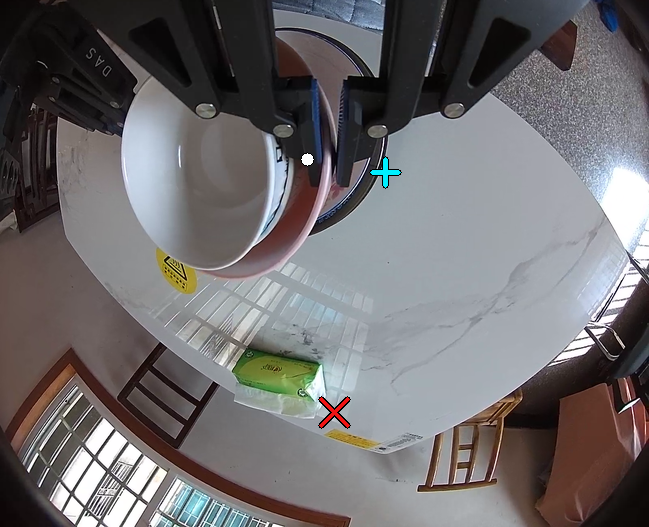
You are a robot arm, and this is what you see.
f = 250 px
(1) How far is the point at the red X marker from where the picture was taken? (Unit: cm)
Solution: roughly 42.4 centimetres
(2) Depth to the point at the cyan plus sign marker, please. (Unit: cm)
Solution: roughly 21.2 centimetres
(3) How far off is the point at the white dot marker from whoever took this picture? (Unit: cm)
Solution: roughly 9.3 centimetres
